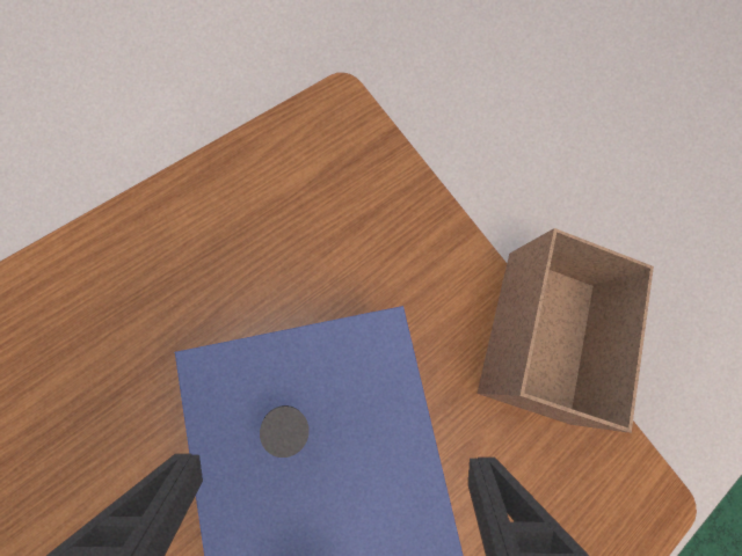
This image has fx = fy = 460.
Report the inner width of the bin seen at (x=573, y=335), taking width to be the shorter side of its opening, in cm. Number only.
6
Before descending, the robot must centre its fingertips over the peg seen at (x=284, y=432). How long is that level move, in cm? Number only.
1
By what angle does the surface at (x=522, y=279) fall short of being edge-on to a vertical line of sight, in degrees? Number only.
0
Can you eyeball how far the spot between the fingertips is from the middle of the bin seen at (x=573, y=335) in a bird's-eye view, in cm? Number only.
14
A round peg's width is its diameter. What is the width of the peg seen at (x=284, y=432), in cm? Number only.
2
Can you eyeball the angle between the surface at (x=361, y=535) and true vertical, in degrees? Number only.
90
